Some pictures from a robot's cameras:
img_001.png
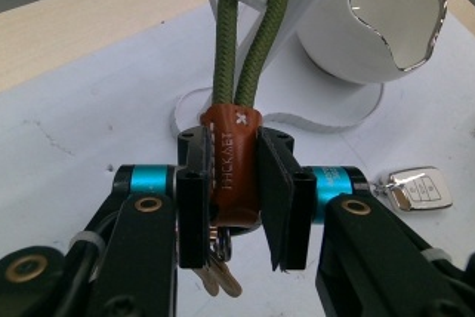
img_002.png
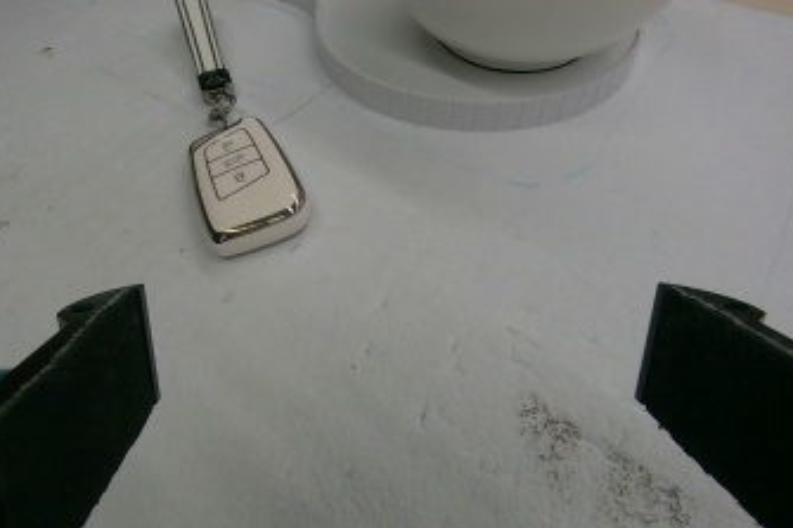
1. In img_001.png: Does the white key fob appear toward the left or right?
right
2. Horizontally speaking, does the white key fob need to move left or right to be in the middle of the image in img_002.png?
right
